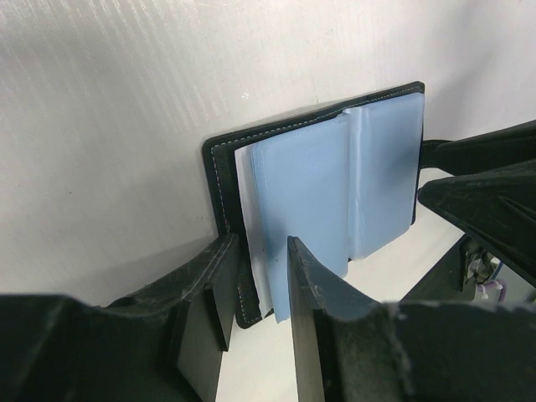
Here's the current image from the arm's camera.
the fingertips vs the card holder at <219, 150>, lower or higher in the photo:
Lower
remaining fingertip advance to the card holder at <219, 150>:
1.9 centimeters
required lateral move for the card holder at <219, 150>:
Left
